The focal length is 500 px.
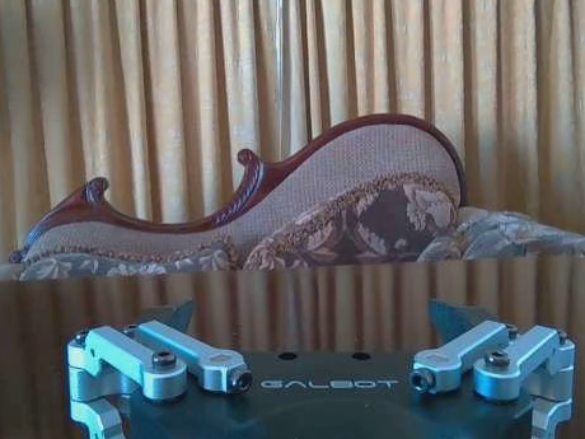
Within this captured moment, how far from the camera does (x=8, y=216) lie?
7.868 feet

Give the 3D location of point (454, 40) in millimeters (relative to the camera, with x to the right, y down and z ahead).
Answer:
(775, -857, 2332)

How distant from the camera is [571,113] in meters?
2.40

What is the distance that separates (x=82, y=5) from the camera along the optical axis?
7.384 feet

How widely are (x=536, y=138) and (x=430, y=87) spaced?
56.6 cm

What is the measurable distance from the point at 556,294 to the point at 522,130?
211.8 cm

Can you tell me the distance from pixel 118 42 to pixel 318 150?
1.16 meters

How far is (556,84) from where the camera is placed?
238.9cm

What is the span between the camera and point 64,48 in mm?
2278

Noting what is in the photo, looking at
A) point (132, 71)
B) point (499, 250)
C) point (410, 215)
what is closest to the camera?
point (499, 250)

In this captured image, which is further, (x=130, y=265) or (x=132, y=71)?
(x=132, y=71)

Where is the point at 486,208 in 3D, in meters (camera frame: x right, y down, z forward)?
(0.949, -0.057, 2.435)

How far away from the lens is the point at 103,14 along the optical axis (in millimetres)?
2257

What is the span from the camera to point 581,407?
31.5 cm

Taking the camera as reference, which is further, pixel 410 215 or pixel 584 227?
pixel 584 227

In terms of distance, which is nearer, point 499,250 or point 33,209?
point 499,250

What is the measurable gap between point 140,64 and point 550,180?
80.99 inches

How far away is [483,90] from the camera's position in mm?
2372

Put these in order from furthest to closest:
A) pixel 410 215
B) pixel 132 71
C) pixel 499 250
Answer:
pixel 132 71 → pixel 410 215 → pixel 499 250

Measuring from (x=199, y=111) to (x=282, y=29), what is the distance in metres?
0.55

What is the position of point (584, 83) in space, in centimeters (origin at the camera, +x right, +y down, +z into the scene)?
(141.5, -66.0, 237.5)

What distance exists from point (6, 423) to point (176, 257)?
1.35 metres

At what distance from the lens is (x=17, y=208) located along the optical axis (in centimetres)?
239.5
